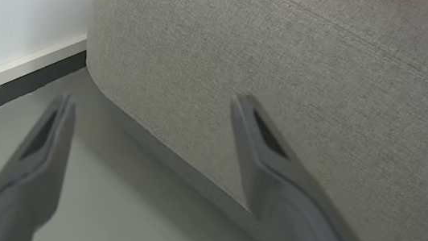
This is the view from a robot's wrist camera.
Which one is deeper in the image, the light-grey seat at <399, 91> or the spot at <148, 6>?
the spot at <148, 6>
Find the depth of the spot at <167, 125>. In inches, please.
about 17 in
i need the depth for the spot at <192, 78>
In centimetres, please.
about 39 cm
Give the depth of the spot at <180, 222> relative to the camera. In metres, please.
about 0.51 m
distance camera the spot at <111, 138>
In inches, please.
about 22 in
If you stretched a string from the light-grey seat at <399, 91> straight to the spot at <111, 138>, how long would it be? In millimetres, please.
about 388 mm
